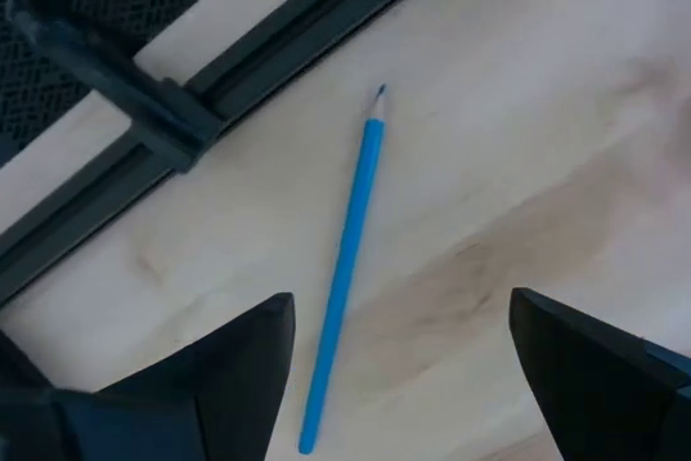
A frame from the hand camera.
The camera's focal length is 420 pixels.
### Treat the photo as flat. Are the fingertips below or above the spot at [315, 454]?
above

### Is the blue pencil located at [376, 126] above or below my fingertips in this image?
above

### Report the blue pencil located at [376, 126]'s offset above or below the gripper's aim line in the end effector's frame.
up by 3.9 cm

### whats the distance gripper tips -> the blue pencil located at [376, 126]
8.5 cm

